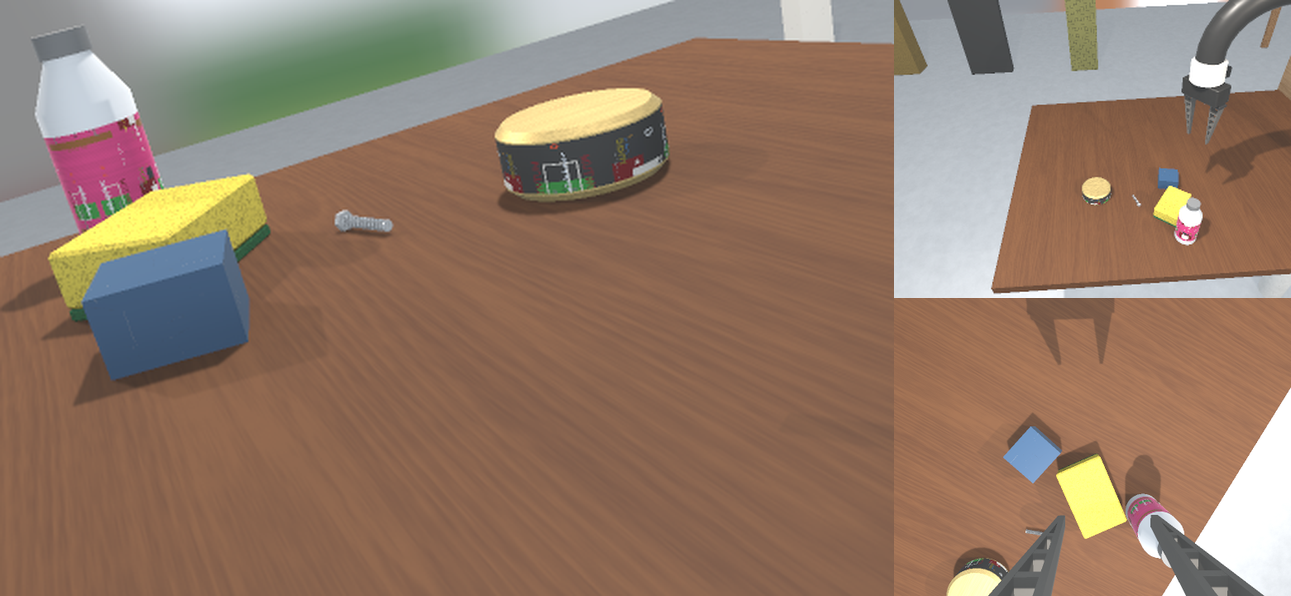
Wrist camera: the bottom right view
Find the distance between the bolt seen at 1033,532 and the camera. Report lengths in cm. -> That's 36.3 centimetres.
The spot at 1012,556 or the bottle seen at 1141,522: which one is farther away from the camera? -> The spot at 1012,556 is deeper.
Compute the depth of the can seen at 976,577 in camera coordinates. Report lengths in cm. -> 33.5 centimetres, roughly.
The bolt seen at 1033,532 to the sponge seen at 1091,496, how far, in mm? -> Just about 111 millimetres.
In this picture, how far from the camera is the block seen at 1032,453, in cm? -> Close to 32.4 centimetres.
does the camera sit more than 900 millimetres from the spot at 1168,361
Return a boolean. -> False
